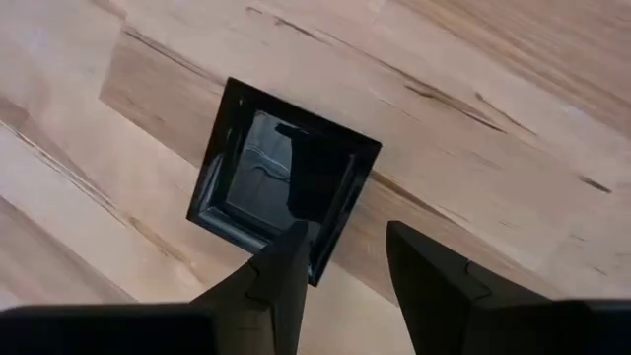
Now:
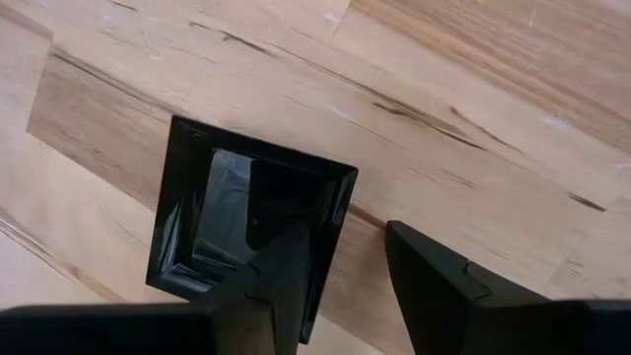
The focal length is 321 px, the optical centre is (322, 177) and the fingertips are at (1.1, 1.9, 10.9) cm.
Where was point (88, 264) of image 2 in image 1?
[146, 217]
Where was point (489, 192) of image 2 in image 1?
[504, 170]
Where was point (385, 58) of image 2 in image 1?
[419, 45]
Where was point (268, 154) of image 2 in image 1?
[305, 121]
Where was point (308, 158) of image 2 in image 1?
[339, 129]
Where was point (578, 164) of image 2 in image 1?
[589, 149]
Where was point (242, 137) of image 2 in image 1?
[283, 103]
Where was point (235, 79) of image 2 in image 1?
[283, 58]
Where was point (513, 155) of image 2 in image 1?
[529, 138]
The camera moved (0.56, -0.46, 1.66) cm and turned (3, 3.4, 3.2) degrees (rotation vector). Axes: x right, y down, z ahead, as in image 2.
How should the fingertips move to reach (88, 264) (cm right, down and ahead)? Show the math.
Match in image 1: (146, 217)
Lens distortion: small
With the camera's turn undone = (146, 217) rotated by (-3, -3.4, -3.2) degrees = (122, 247)
Parallax in x = 122 − 88 = 34 px
Pixels from centre = 122 − 322 = -200 px
Depth = (focal length × move right − pixels from centre × move ahead) / parallax = (321 × 0.56 − (-200) × 1.66) / 34 = (179.76 − (-332)) / 34 = 511.76 / 34 = 15.1 cm
Right of the camera ≈ -11.2 cm
Down from the camera ≈ 4.2 cm
Offset = (right, down, depth) − fingertips = (-11.2, 4.2, 15.1) − (1.1, 1.9, 10.9) = (-12.3, 2.3, 4.2) cm
Between the fingers? no
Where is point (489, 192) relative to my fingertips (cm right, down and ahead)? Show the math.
Match in image 1: (504, 170)
Lens distortion: small
With the camera's turn undone = (504, 170) rotated by (-3, -3.4, -3.2) degrees = (479, 177)
Parallax in y = 177 − 192 = -15 px
Pixels from centre = 177 − 177 = 0 px
Depth = (focal length × move down − pixels from centre × move ahead) / parallax = (321 × (-0.46) − 0 × 1.66) / (-15) = (-147.66 − 0) / (-15) = -147.66 / (-15) = 9.8 cm
Right of the camera = (x − centre x) × depth / focal length = (489 − 322) × 9.8 / 321 = 5.1 cm
Down from the camera = (y − centre y) × depth / focal length = (192 − 177) × 9.8 / 321 = 0.5 cm
Offset = (right, down, depth) − fingertips = (5.1, 0.5, 9.8) − (1.1, 1.9, 10.9) = (4.0, -1.4, -1.1) cm
Between the fingers? maybe
